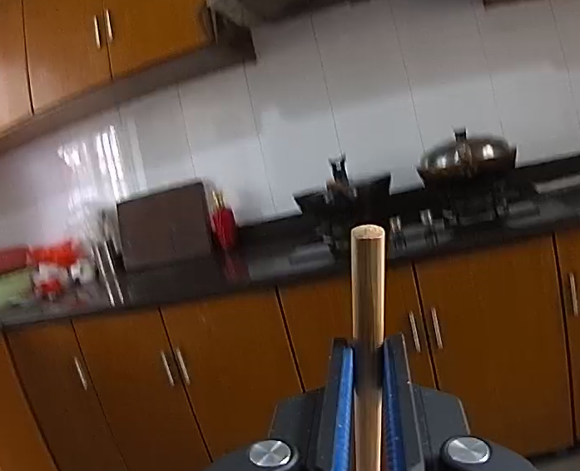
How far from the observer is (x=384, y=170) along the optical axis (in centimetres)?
181.2

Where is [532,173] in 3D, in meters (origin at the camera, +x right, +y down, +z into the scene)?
(0.856, -0.221, 1.672)

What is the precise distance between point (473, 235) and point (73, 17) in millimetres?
1559

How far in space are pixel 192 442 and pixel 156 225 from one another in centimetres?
86.1

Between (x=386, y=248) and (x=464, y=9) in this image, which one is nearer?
(x=386, y=248)

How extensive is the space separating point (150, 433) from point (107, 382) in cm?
22.1

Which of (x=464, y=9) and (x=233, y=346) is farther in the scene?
(x=464, y=9)

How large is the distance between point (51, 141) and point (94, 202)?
394 mm

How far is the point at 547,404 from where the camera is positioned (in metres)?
1.259

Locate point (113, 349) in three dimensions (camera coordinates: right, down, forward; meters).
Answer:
(-0.579, 0.366, 1.574)

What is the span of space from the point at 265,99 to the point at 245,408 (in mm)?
1107

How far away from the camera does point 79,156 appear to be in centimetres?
217.0

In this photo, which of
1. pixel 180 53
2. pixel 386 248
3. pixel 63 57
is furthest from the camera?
pixel 63 57

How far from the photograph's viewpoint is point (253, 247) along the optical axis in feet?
6.026

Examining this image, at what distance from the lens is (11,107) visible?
5.889ft

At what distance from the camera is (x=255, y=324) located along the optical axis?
1425 mm

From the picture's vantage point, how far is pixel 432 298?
1.288 m

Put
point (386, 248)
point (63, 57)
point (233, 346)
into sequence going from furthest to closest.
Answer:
point (63, 57) > point (233, 346) > point (386, 248)

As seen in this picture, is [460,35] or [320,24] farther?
[320,24]

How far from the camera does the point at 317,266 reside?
135.4 cm

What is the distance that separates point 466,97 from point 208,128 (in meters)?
0.985

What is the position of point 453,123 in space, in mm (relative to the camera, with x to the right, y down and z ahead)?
(572, -399, 1730)

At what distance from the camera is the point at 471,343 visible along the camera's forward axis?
1.282 m
